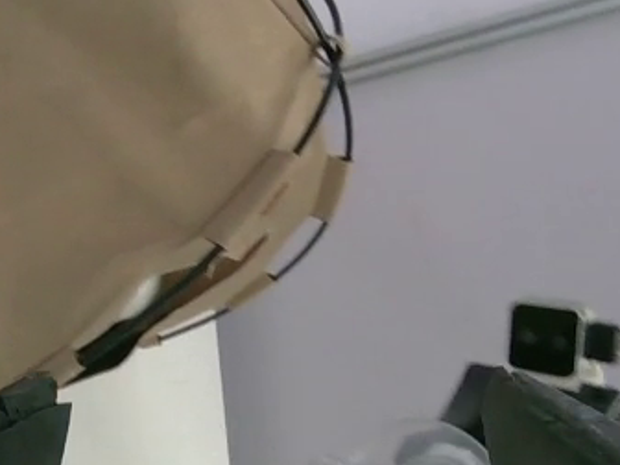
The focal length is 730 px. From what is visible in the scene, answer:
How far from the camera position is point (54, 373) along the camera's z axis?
0.39 metres

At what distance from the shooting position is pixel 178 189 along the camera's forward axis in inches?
16.37

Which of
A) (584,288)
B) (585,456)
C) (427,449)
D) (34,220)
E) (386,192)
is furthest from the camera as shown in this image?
(386,192)

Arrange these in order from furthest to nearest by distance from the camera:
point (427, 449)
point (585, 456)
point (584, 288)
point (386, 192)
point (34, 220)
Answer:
point (386, 192)
point (584, 288)
point (34, 220)
point (427, 449)
point (585, 456)

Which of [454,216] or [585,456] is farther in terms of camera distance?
[454,216]

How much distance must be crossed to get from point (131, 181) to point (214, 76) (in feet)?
0.26

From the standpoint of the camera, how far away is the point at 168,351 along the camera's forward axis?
2.814 ft

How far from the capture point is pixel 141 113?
41.8 cm

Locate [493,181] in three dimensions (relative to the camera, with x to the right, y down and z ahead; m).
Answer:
(0.238, -0.064, 0.963)

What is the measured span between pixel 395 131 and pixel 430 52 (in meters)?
0.11

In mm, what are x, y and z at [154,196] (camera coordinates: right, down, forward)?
(-89, -20, 412)

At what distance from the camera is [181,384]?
2.839 feet

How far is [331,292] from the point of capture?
1.01m

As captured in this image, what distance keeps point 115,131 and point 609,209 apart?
684 mm

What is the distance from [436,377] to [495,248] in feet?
0.60

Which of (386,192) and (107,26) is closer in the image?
(107,26)

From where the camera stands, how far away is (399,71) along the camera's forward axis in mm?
1031

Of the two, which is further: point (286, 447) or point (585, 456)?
point (286, 447)

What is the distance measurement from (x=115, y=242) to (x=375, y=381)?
2.070 feet

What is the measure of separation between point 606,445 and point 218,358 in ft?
3.19

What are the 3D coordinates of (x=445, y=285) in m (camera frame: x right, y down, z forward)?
(0.178, 0.071, 0.963)

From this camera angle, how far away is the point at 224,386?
1034 millimetres

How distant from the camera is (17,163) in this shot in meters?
0.40
